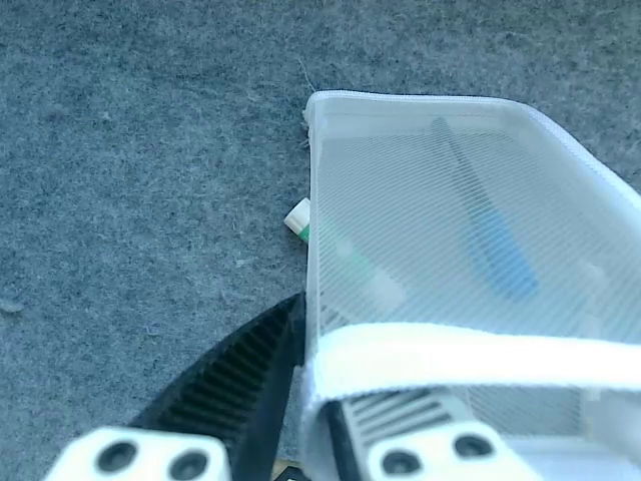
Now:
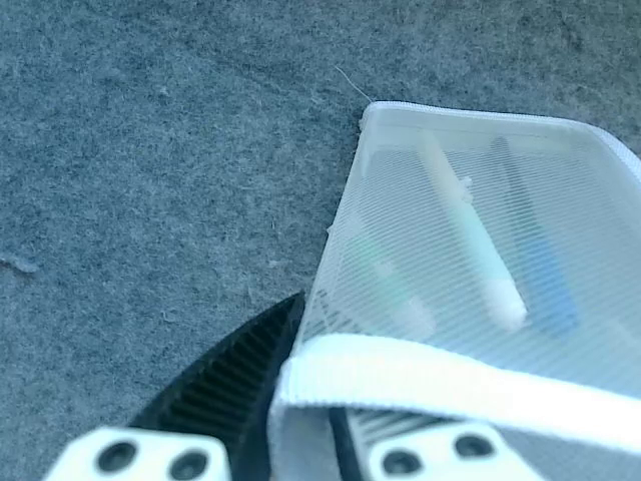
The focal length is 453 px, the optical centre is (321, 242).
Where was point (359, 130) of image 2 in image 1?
[302, 120]
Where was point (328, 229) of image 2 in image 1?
[287, 221]
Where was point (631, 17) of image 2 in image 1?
out of view
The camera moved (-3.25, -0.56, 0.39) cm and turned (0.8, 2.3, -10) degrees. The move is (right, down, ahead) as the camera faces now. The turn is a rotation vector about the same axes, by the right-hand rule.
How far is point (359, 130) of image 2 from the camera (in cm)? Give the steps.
Match in image 1: (302, 120)
Lens distortion: small
With the camera's turn undone = (302, 120) rotated by (-0.8, -2.3, 10) degrees = (305, 124)
Parallax in x = 305 - 359 = -54 px
Pixels from centre = 305 - 321 = -16 px
Depth = (focal length * move right - pixels from centre * move ahead) / parallax = (453 * (-3.25) - (-16) * 0.39) / (-54) = (-1472.25 - (-6.24)) / (-54) = -1466.01 / (-54) = 27.1 cm
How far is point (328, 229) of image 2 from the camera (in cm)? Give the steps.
Match in image 1: (287, 221)
Lens distortion: small
With the camera's turn undone = (287, 221) rotated by (-0.8, -2.3, 10) degrees = (272, 220)
Parallax in x = 272 - 328 = -56 px
Pixels from centre = 272 - 321 = -49 px
Depth = (focal length * move right - pixels from centre * move ahead) / parallax = (453 * (-3.25) - (-49) * 0.39) / (-56) = (-1472.25 - (-19.11)) / (-56) = -1453.14 / (-56) = 25.9 cm
